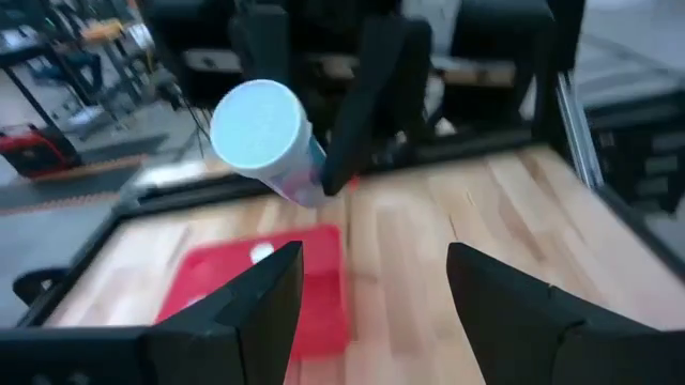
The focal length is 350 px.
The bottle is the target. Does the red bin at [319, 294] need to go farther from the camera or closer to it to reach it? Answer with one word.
closer
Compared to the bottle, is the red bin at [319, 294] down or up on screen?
down
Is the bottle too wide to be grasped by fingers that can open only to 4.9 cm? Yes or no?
no
